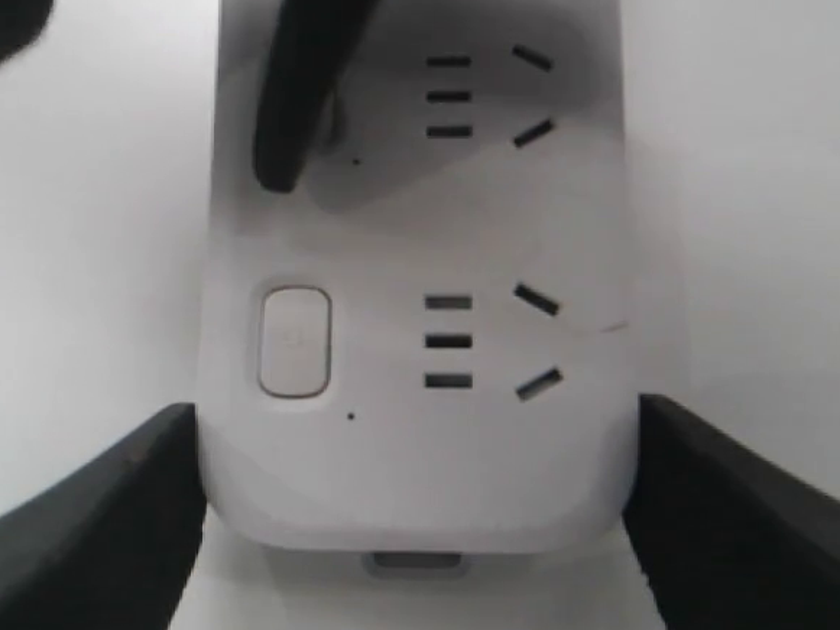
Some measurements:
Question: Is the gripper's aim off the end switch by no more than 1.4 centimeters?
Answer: No.

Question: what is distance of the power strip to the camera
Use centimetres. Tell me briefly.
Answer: Maybe 11 centimeters.

